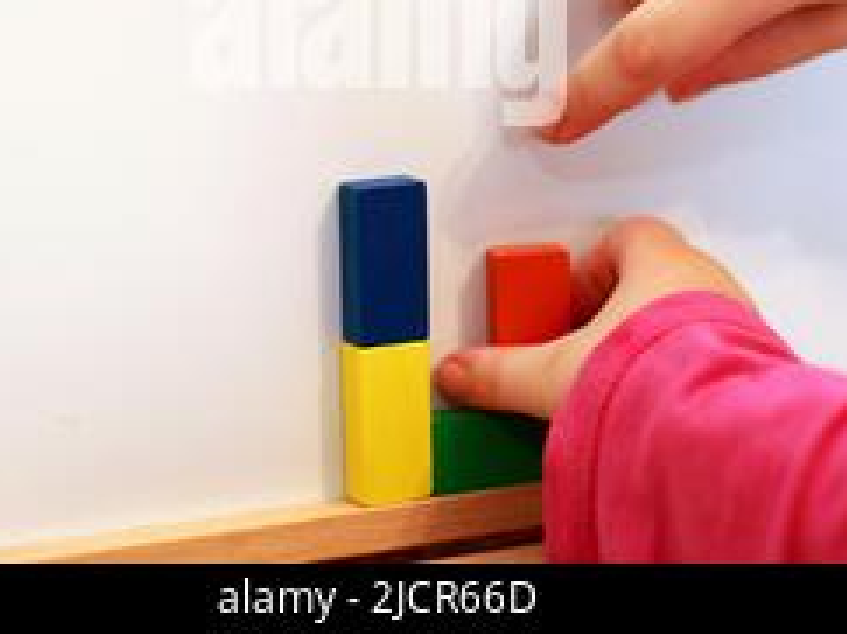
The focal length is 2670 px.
Question: the magnetic block @ 383,260 how wide
Roughly is fine.
Answer: 2 cm

Question: Need depth of the yellow block @ 386,422 from the camera.
A: 136 cm
B: 72 cm
C: 38 cm
D: 20 cm
Answer: B

Question: Compute the norm of the vector from the magnetic block @ 383,260 to the green block @ 484,450.
A: 11 cm
B: 7 cm
C: 4 cm
D: 2 cm
Answer: B

Question: Compared to 5 cm, is the yellow block @ 386,422 wider?
A: No
B: Yes
Answer: A

